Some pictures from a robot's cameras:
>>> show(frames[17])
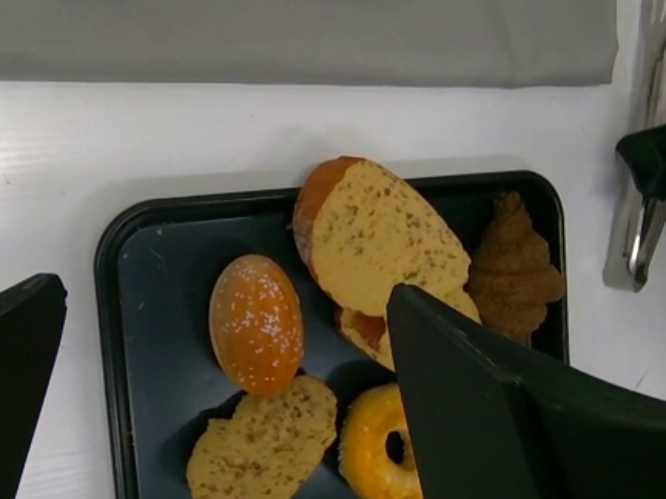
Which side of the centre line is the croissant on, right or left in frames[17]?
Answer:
Right
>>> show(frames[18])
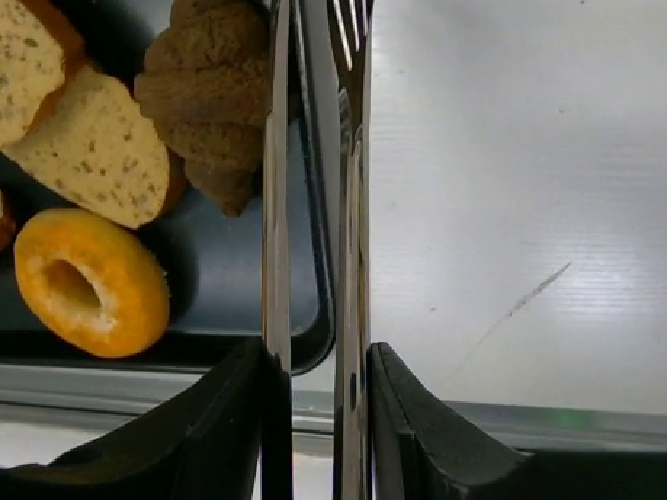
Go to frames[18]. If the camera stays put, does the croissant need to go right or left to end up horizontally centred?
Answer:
Right
